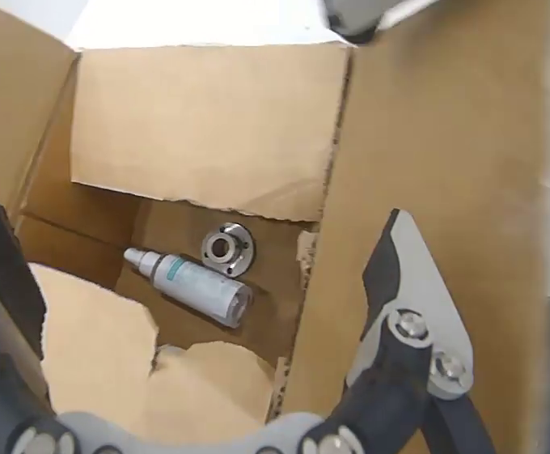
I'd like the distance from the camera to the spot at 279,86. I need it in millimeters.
257 millimeters

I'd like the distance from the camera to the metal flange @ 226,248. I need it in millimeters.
385 millimeters

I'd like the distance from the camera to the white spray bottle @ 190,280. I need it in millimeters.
360 millimeters

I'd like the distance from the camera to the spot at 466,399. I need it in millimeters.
89 millimeters

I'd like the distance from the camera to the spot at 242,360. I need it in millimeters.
210 millimeters

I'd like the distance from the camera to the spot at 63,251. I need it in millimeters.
339 millimeters

